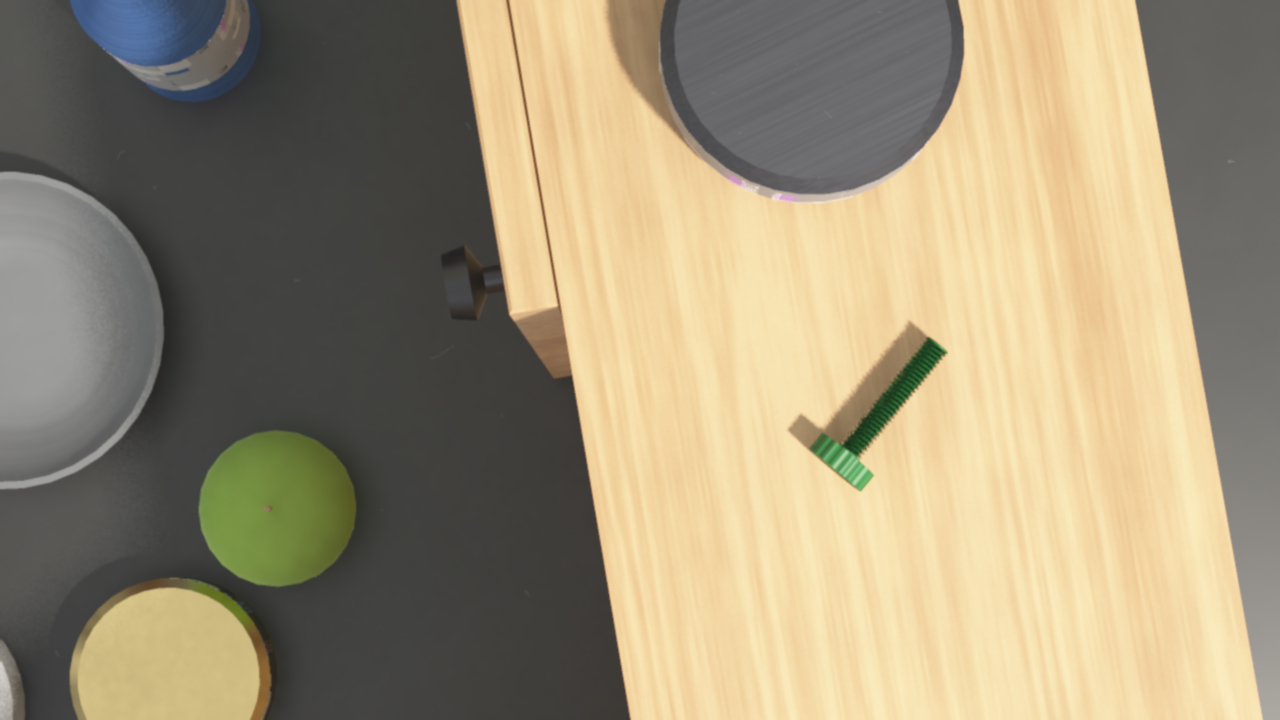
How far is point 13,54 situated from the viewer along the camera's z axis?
4.672 feet

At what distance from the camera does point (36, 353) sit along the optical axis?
4.640 ft

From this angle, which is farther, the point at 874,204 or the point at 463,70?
the point at 463,70

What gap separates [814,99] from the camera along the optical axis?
2.958 ft

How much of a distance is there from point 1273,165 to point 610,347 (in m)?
0.57

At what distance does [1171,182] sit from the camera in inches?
55.96

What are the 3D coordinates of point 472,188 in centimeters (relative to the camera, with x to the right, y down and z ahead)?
(-7.3, -7.5, 142.1)

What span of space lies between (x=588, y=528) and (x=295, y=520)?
0.14 meters

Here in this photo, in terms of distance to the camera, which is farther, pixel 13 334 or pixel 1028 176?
pixel 13 334

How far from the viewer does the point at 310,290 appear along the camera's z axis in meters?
1.42

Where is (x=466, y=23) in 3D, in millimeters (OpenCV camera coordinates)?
(-50, -97, 938)

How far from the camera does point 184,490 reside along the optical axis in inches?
55.73

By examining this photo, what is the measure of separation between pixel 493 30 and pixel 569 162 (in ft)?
0.14

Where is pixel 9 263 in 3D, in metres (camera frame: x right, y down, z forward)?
(-0.274, -0.042, 1.416)

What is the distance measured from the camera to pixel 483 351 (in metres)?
1.42

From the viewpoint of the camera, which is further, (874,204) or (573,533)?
(573,533)

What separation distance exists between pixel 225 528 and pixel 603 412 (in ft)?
1.51

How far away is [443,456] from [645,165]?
498mm

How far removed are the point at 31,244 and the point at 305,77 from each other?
0.457ft

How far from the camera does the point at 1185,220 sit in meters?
1.42

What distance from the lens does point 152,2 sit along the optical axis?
1.25 meters
